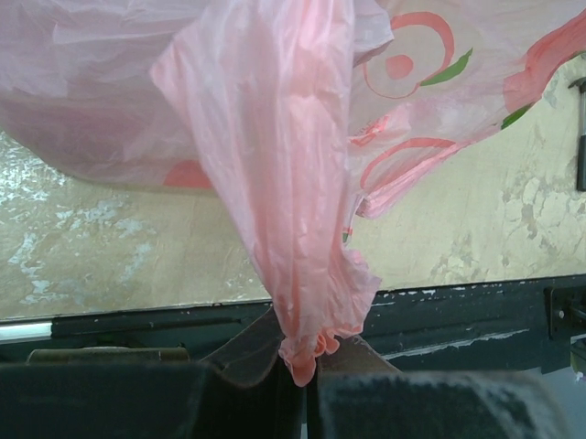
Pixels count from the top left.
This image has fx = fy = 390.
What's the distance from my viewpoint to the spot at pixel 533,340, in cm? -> ~47.4 cm
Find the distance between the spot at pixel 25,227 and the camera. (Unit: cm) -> ~27.7 cm
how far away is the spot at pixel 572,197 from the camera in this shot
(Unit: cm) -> ~52.6 cm
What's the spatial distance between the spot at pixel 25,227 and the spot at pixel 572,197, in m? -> ~0.631 m
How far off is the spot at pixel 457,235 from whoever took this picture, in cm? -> ~43.5 cm
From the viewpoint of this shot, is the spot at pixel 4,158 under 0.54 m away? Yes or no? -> Yes
